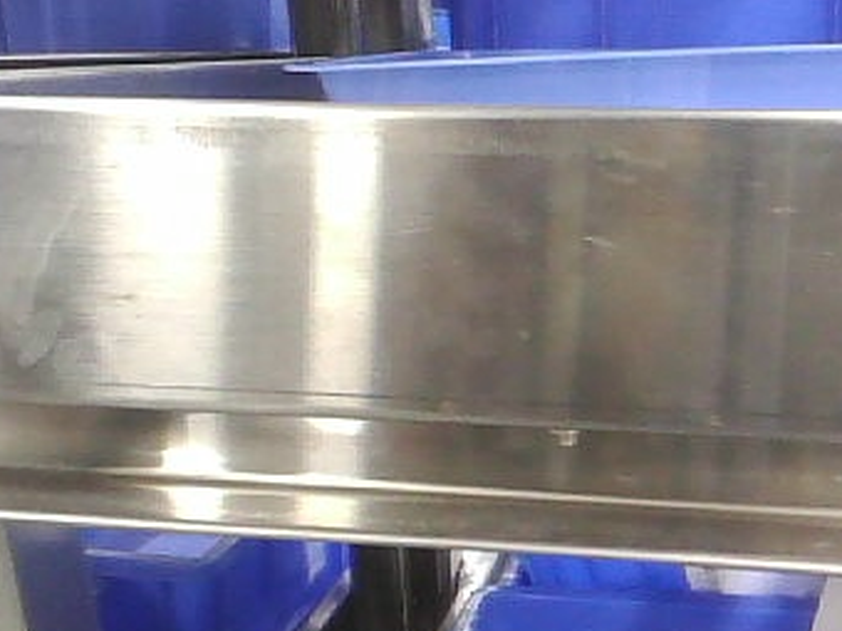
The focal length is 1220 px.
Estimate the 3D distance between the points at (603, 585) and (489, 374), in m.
0.671
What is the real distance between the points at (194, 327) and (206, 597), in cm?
72.9
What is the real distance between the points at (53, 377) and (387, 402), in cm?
7.9
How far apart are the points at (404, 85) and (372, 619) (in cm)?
87.7
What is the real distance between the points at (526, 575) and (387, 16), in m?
0.503
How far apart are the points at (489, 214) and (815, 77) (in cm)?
26.5
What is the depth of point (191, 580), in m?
0.942
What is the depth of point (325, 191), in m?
0.260
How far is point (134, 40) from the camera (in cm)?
87.0
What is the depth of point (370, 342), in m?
0.268
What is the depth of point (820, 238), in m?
0.248
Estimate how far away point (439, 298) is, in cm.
26.3
